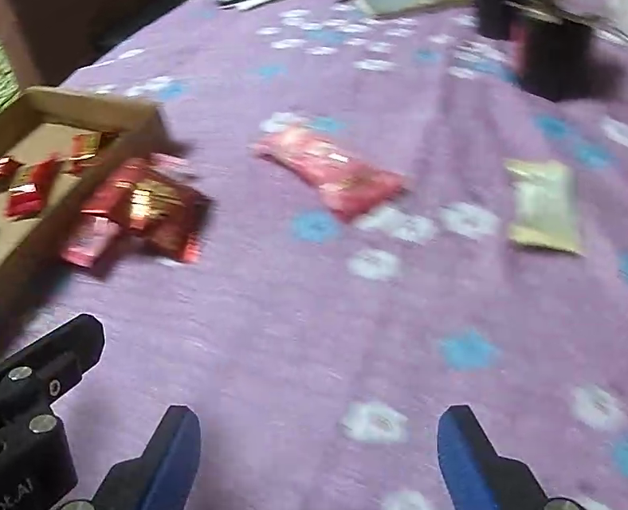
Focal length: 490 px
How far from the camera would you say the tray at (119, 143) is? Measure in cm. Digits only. 29.0
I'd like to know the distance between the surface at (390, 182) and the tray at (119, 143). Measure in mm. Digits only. 170
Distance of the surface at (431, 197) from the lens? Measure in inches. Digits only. 9.9
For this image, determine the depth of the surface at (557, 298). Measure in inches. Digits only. 7.7
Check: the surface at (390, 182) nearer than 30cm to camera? yes
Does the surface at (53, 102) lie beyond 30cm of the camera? yes
